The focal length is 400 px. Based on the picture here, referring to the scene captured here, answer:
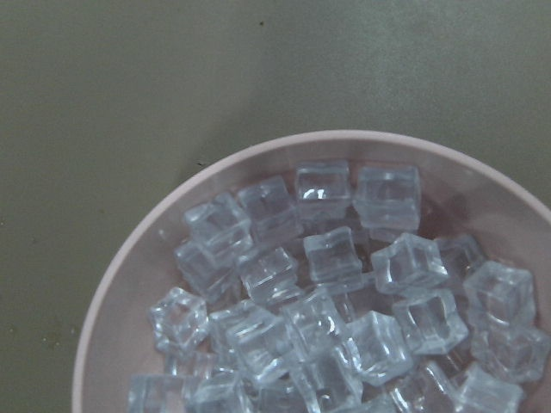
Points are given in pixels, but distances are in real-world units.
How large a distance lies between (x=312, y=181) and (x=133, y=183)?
13.6 cm

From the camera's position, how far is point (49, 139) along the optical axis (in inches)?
10.18

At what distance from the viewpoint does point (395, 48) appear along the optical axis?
0.797ft

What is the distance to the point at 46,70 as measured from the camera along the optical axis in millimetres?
261

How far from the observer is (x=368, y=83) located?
0.243 metres

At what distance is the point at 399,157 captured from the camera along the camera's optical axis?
0.152 metres

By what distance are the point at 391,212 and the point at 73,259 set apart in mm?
200

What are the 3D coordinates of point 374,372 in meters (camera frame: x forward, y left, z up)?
(0.174, -0.043, -0.074)

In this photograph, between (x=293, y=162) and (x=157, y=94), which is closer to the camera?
(x=293, y=162)

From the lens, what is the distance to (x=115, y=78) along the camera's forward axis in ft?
0.843

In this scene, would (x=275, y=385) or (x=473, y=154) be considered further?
(x=473, y=154)

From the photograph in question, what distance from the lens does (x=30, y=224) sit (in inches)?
10.11

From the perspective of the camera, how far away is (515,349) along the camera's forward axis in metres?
0.167

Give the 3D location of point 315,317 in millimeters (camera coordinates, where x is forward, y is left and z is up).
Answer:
(178, -17, -50)

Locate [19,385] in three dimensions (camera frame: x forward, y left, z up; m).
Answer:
(0.252, 0.164, -0.115)

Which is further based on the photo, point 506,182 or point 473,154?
point 473,154

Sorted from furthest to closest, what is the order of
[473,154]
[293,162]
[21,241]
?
[21,241]
[473,154]
[293,162]

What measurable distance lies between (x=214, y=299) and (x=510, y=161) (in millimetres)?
187

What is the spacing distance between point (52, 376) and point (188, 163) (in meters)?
0.159

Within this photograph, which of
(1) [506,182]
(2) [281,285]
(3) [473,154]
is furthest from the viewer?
(3) [473,154]

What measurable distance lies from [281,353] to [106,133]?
0.176 metres

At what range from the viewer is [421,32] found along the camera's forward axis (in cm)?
24.2

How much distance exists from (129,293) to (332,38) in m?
0.188
